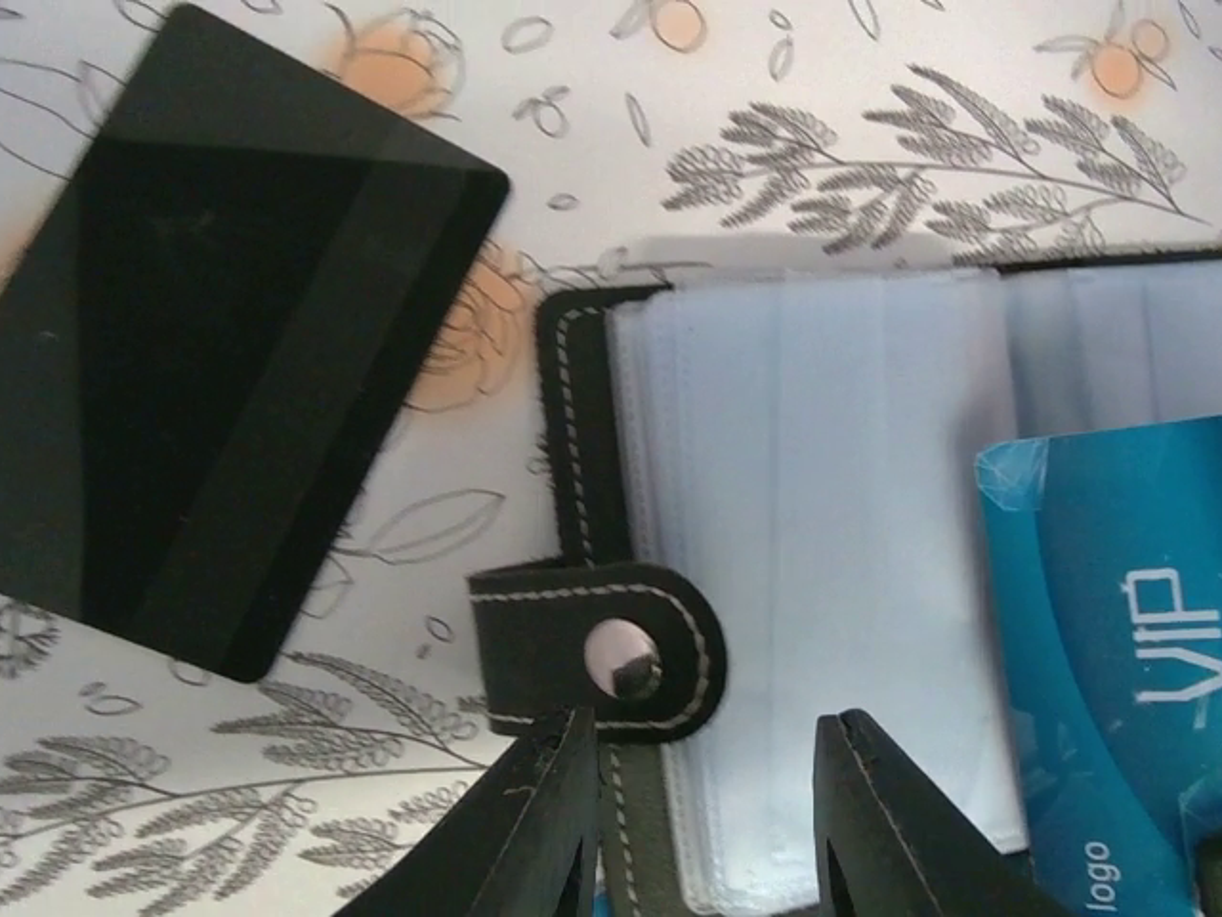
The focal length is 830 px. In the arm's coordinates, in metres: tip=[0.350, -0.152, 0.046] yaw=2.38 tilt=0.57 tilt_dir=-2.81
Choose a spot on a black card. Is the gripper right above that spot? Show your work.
Black card: at (132, 469)
Spot straight below the gripper: (706, 750)
Gap right in the image ≈ -0.073 m
Gap up in the image ≈ 0.035 m
Image right, in the arm's axes = (cos(yaw), sin(yaw)) = (cos(2.38), sin(2.38)) = (-0.724, 0.690)
Image up, in the arm's axes = (-sin(yaw), cos(yaw)) = (-0.690, -0.724)
Move = gap right × image right + gap up × image up = -0.073 × (-0.724, 0.690) + 0.035 × (-0.690, -0.724) = (0.029, -0.076) m
Goal = tip + move = (0.350, -0.152) + (0.029, -0.076) = (0.379, -0.228) m
Length of the move = √(0.029² + (-0.076)²) = 0.081 m
Lined up (within 0.02 m)? 0.081 ≥ 0.02, so no
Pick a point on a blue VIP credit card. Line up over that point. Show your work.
Blue VIP credit card: at (1200, 539)
Spot straight below the gripper: (706, 750)
Gap right in the image ≈ 0.075 m
Gap up in the image ≈ 0.023 m
Image right, in the arm's axes = (cos(yaw), sin(yaw)) = (cos(2.38), sin(2.38)) = (-0.724, 0.690)
Image up, in the arm's axes = (-sin(yaw), cos(yaw)) = (-0.690, -0.724)
Move = gap right × image right + gap up × image up = 0.075 × (-0.724, 0.690) + 0.023 × (-0.690, -0.724) = (-0.070, 0.035) m
Goal = tip + move = (0.350, -0.152) + (-0.070, 0.035) = (0.280, -0.117) m
Length of the move = √((-0.070)² + 0.035²) = 0.078 m
Lined up before the move (within 0.02 m)? 0.078 ≥ 0.02, so no
